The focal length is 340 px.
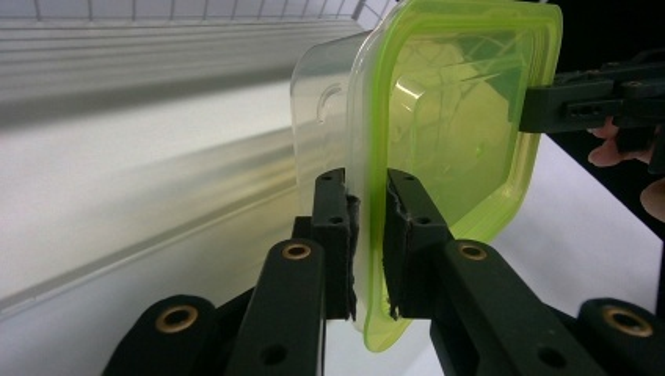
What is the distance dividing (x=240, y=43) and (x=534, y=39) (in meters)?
0.201

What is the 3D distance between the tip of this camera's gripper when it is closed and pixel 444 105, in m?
0.084

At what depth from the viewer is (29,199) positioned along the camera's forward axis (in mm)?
140

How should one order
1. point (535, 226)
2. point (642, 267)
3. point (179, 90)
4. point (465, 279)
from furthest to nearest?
point (642, 267)
point (535, 226)
point (179, 90)
point (465, 279)

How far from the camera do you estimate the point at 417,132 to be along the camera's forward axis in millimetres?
159

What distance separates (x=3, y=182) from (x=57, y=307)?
0.057 meters

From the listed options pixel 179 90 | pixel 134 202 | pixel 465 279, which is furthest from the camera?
pixel 179 90

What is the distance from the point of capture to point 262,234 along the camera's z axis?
0.630 feet

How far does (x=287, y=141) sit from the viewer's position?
8.74 inches

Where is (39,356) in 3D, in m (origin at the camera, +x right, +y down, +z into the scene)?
(-0.107, 0.062, 0.124)

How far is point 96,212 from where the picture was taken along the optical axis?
0.148 m

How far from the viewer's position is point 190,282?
16.1cm

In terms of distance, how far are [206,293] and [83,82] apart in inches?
5.27

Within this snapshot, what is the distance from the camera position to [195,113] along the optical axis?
0.204m

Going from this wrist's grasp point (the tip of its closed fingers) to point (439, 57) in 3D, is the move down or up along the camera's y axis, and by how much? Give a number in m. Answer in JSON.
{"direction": "up", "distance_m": 0.065}

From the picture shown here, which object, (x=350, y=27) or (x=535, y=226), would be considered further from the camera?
(x=350, y=27)

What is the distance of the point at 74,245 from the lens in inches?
5.38

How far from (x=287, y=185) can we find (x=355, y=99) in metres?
0.125

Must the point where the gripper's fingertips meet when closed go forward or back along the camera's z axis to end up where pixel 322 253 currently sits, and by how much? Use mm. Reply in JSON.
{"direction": "back", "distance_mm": 43}

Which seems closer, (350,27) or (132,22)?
(132,22)

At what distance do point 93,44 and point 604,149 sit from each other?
0.312 metres

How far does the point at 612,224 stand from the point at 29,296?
1.610ft

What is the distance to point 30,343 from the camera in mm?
125

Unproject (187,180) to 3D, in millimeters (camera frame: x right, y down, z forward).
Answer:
(-75, -4, 176)

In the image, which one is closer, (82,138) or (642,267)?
(82,138)

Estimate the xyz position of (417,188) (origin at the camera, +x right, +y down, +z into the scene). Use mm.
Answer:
(24, 0, 95)

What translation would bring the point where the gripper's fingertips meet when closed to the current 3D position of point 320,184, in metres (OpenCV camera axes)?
(-0.013, -0.009, -0.016)
